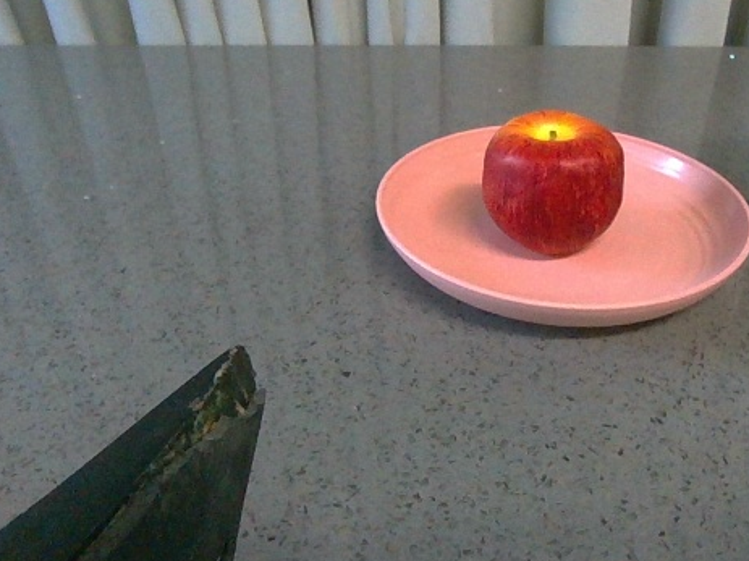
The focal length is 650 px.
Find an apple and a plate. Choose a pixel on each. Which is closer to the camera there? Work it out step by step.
Apple: at (552, 183), depth ~ 29.8 cm
Plate: at (675, 261), depth ~ 33.0 cm
Compare the depths: 29.8 < 33.0
Closer: apple
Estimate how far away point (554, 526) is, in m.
0.206
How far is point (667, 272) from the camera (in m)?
0.322
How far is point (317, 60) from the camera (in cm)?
65.5
